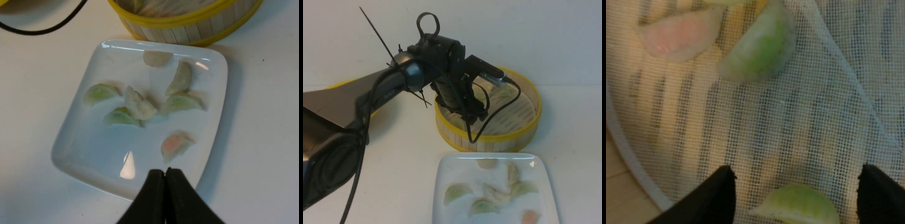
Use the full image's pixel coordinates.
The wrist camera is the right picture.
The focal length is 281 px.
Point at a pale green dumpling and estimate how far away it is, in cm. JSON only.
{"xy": [796, 205], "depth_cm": 12.7}
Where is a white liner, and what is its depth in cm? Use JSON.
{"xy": [869, 77], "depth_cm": 13.0}
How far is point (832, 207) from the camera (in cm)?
13.1
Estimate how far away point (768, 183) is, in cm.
13.5
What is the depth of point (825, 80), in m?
0.132
